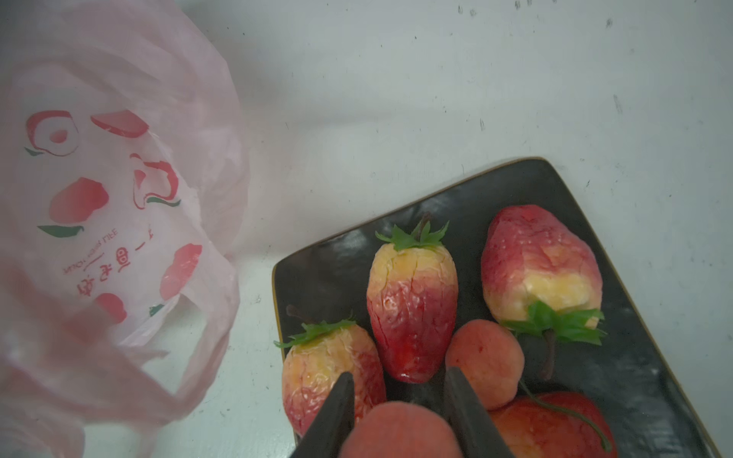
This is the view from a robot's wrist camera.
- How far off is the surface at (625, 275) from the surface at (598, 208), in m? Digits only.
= 0.043
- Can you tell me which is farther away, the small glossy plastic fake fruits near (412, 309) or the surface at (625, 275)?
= surface at (625, 275)
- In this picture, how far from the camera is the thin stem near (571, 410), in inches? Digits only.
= 4.7
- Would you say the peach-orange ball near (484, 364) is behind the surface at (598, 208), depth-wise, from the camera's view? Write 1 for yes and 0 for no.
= 0
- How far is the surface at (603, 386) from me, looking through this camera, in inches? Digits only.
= 5.3
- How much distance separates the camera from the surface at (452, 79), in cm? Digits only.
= 22.3
